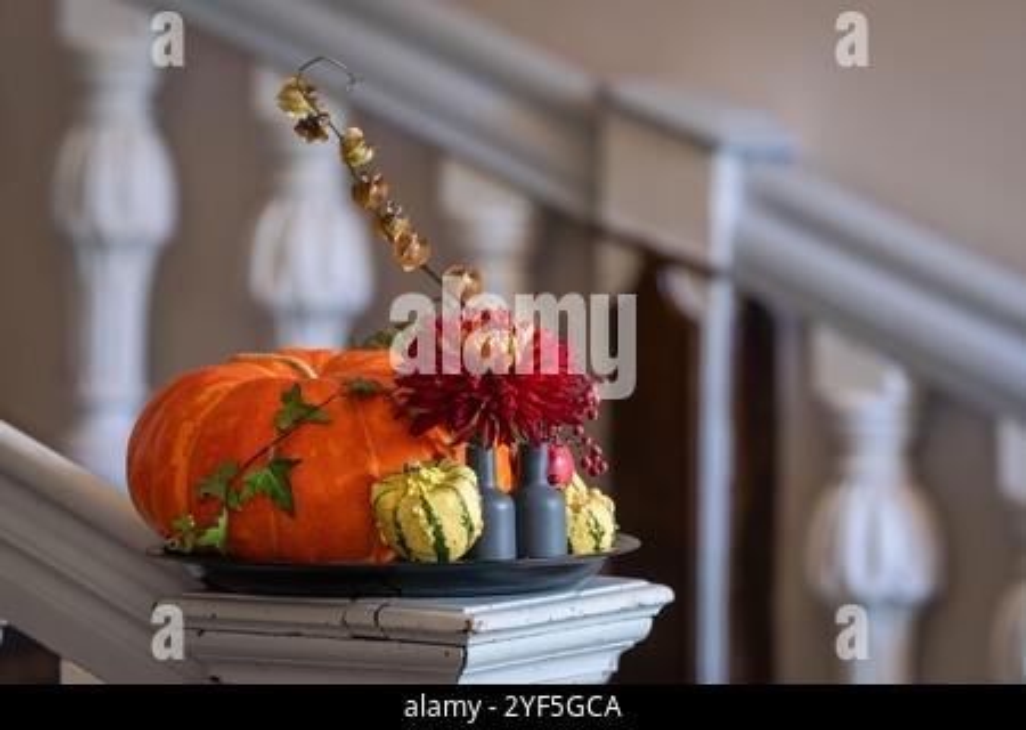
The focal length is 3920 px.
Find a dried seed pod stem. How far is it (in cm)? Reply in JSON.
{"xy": [356, 165], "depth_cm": 300.2}
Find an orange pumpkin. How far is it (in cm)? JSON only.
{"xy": [247, 427], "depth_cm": 294.5}
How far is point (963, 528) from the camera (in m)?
3.773
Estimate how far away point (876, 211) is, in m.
3.770
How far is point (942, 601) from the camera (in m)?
3.777
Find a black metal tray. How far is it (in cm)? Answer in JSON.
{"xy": [397, 576], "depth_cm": 283.5}
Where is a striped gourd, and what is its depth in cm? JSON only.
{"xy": [429, 512], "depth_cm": 282.1}
